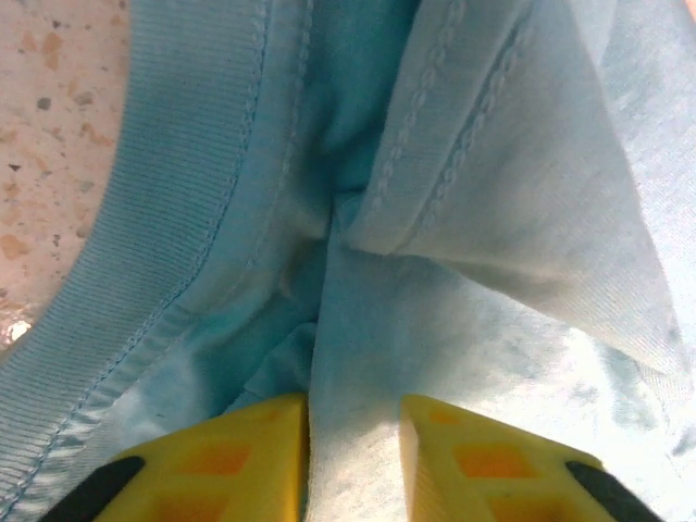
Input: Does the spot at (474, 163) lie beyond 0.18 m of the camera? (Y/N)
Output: N
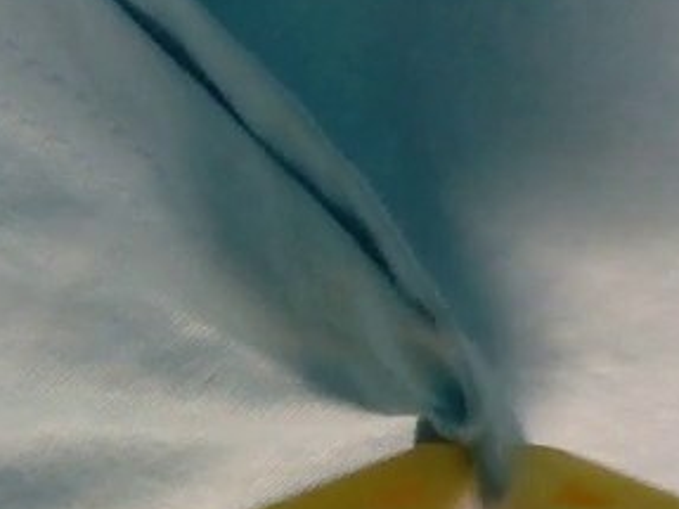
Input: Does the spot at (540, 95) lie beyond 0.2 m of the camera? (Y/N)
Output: N
